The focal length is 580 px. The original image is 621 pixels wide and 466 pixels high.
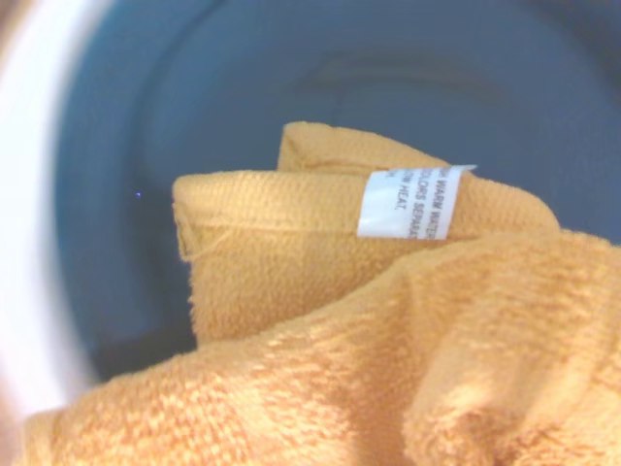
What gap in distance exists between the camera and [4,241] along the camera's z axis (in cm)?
17.3

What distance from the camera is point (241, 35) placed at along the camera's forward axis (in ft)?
0.630

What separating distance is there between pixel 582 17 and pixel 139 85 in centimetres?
15.2

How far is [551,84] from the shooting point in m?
0.204

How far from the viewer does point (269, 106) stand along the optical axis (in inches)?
7.64

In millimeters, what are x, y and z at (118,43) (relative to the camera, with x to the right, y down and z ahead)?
(-62, -60, 182)

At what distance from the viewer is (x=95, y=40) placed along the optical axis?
0.590 ft

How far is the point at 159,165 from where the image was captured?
0.190m

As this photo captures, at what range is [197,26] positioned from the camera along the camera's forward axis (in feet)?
0.622

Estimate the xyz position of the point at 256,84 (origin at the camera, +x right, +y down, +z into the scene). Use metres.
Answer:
(-0.021, -0.050, 0.193)

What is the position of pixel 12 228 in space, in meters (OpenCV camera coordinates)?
(-0.091, -0.002, 0.174)

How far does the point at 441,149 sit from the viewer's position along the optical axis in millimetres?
200

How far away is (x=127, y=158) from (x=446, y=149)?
10.6cm

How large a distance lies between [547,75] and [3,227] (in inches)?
7.19

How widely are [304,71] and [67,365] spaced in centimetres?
12.0

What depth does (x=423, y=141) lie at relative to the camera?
200 mm

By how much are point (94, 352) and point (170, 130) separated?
0.075 metres
